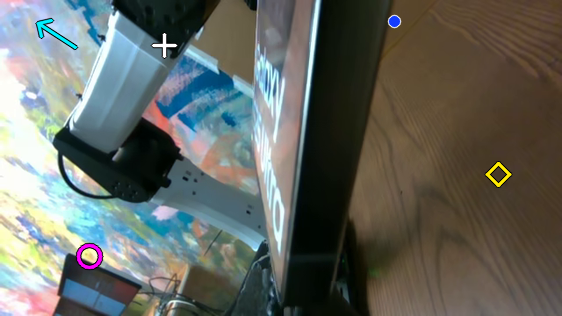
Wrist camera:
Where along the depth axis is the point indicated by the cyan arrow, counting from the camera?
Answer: approximately 853mm
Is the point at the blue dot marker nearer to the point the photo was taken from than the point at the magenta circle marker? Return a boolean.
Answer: true
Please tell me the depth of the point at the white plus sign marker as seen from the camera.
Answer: approximately 269mm
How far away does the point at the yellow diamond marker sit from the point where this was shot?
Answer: approximately 372mm
